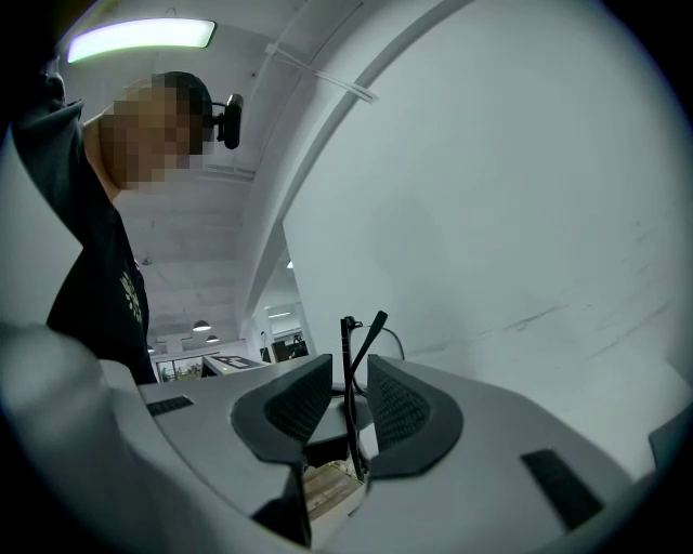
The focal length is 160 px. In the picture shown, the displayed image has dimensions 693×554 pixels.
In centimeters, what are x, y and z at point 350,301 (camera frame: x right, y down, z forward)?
(0.6, 12.0, 70.7)

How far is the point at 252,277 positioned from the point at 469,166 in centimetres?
250.5

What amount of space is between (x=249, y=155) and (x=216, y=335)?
626.0 centimetres

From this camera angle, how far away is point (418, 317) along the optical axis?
48.0 cm

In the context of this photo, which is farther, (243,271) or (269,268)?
(243,271)

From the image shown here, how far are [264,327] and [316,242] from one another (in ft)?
13.418

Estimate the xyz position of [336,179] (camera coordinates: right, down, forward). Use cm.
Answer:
(-6.2, -46.2, 72.6)

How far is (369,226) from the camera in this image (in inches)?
23.71

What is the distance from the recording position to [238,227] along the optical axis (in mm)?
2855

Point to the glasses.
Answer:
[347,373]

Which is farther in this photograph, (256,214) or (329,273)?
(256,214)

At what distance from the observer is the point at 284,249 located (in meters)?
1.668

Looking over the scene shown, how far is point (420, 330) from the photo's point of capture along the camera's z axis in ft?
1.559

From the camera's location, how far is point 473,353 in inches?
13.91

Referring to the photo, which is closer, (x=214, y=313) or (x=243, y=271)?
(x=243, y=271)

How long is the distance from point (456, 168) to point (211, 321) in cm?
723.7

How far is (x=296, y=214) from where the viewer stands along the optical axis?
1063mm

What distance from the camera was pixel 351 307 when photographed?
0.707m
